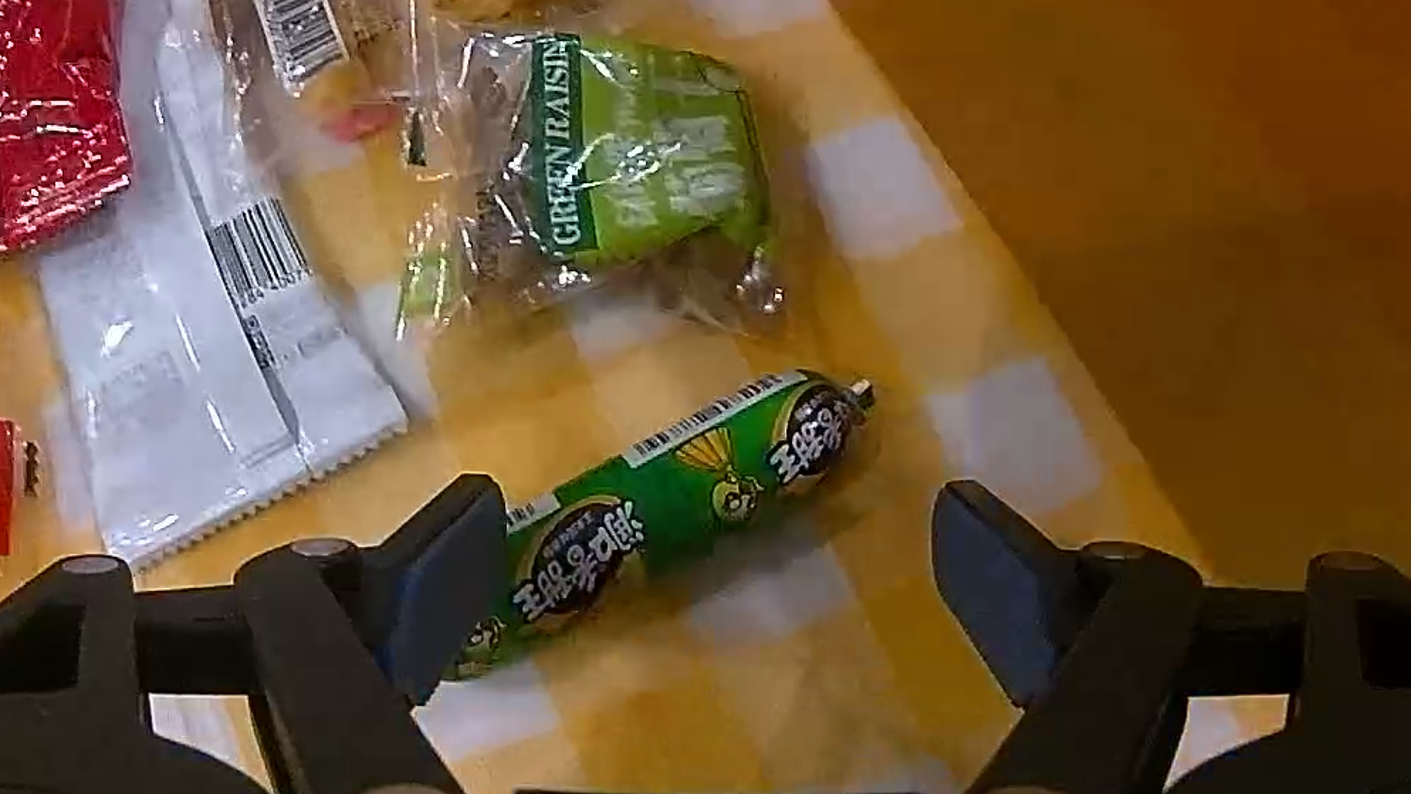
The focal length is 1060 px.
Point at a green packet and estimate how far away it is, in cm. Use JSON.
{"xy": [701, 480], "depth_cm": 17.2}
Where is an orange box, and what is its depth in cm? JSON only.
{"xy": [1349, 300], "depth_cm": 12.8}
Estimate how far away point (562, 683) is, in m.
0.17
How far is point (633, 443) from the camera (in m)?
0.19
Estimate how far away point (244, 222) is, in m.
0.20
